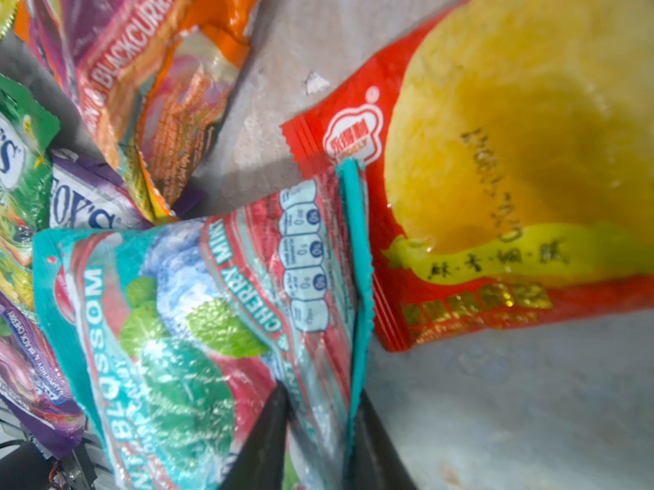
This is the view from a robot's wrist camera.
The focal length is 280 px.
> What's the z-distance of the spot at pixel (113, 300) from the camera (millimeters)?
It's about 83 mm away.
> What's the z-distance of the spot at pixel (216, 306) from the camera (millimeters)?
It's about 73 mm away.
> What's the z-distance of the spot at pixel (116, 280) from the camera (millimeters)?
It's about 83 mm away.
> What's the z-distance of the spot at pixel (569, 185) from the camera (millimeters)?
It's about 56 mm away.
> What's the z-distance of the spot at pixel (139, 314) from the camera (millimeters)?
It's about 80 mm away.
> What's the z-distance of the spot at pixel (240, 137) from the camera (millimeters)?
It's about 112 mm away.
